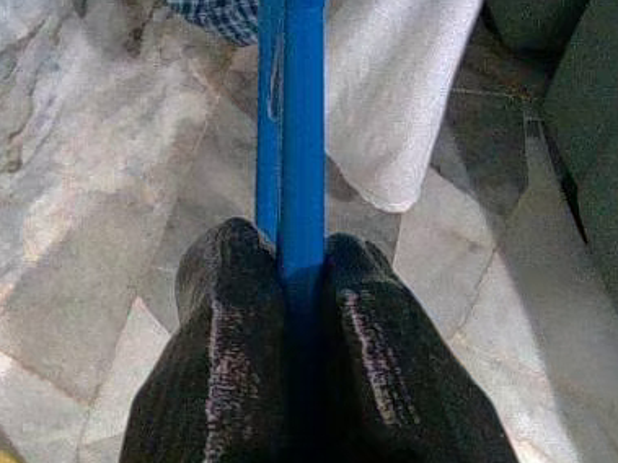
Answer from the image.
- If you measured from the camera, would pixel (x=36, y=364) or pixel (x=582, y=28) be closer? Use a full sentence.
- Pixel (x=36, y=364) and pixel (x=582, y=28) differ in depth, and the closer of them is pixel (x=36, y=364).
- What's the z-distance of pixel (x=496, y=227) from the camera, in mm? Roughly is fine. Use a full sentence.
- The z-distance from the camera to pixel (x=496, y=227) is 932 millimetres.
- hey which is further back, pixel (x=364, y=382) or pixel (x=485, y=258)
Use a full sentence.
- Of pixel (x=364, y=382) and pixel (x=485, y=258), the one with the larger depth is pixel (x=485, y=258).
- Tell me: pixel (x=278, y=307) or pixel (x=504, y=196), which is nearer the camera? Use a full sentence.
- Comparing pixel (x=278, y=307) and pixel (x=504, y=196), the smaller distance from the camera belongs to pixel (x=278, y=307).
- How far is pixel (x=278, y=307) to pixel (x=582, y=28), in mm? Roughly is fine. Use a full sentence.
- Going straight from pixel (x=278, y=307) to pixel (x=582, y=28) covers 918 millimetres.
